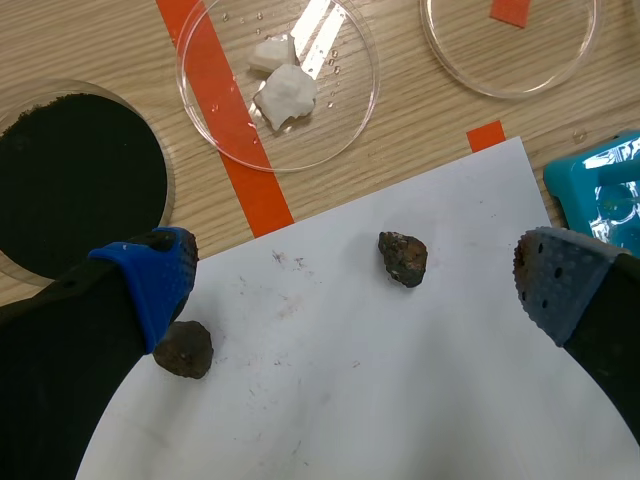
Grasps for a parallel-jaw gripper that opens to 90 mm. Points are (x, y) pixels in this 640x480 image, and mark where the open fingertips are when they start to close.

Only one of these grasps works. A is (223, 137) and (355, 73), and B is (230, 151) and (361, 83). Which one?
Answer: A

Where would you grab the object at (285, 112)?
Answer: [[230, 103], [330, 66]]

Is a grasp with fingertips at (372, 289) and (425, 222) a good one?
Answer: Yes

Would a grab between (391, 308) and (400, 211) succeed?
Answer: Yes

